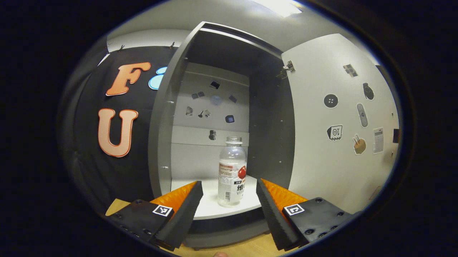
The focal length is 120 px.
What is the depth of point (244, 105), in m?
0.583
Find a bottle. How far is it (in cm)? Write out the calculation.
Pixel: (233, 155)
Edge pixels: (219, 171), (246, 172)
Span in the image = √((246 − 219)² + (172 − 171)²) = 27 px
Physical span ≈ 6.1 cm
Distance from the camera = focal length × physical span ÷ span in the image = 120 × 6.1 ÷ 27 = 27.1 cm
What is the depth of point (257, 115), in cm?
52.5
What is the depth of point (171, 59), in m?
0.158
